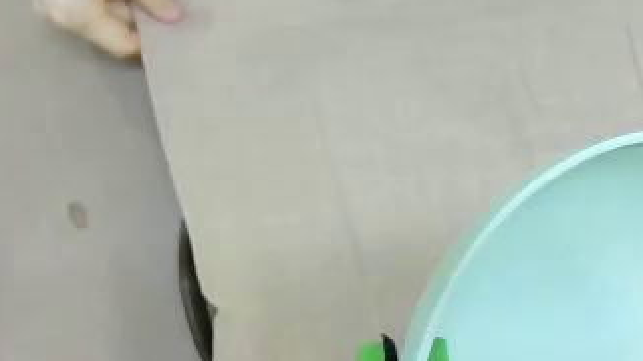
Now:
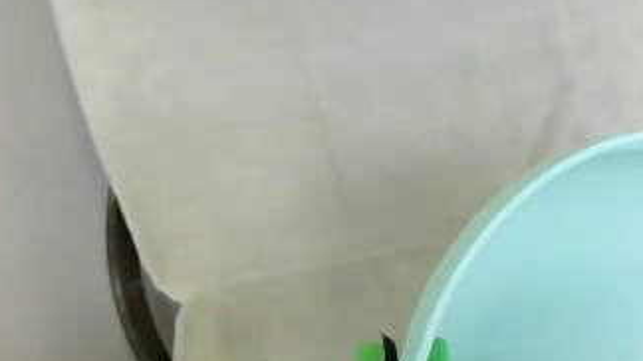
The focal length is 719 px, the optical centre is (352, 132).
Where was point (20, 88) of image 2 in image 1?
[116, 145]
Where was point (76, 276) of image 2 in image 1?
[149, 288]
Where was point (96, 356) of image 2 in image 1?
[159, 351]
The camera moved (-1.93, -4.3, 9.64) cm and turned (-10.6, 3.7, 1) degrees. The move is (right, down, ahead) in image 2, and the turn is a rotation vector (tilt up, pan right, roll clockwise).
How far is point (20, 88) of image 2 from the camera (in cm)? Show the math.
In image 1: (116, 145)
Lens distortion: too large to triangulate
Estimated depth: about 28.1 cm
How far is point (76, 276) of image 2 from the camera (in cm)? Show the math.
In image 1: (149, 288)
Lens distortion: too large to triangulate
Estimated depth: about 28.2 cm
